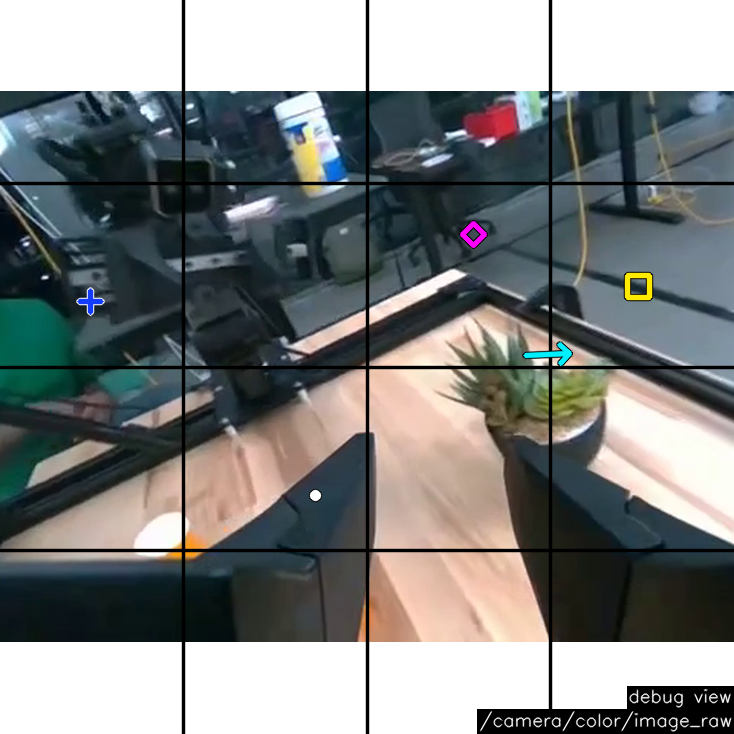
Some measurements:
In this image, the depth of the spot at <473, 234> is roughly 3.59 meters.
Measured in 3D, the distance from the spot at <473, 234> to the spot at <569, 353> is 3.21 meters.
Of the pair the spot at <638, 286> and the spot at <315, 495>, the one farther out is the spot at <638, 286>.
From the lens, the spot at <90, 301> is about 0.35 meters away.
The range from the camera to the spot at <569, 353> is 0.57 meters.
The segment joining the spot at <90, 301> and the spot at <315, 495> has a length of 0.34 meters.
